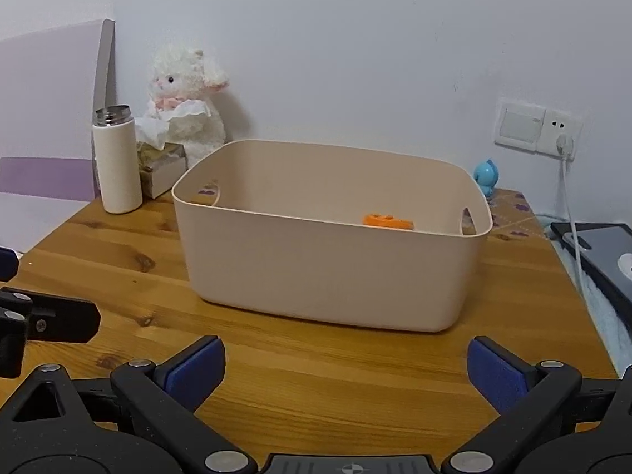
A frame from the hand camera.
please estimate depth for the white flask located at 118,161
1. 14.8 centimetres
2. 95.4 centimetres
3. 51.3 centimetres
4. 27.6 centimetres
3
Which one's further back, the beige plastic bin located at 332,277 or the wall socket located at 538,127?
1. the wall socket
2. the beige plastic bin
1
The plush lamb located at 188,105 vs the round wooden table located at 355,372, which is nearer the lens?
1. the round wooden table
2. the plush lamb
1
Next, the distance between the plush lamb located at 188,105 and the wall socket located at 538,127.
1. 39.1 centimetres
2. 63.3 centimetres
2
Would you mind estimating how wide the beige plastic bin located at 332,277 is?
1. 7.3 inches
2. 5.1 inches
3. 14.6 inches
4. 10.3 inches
4
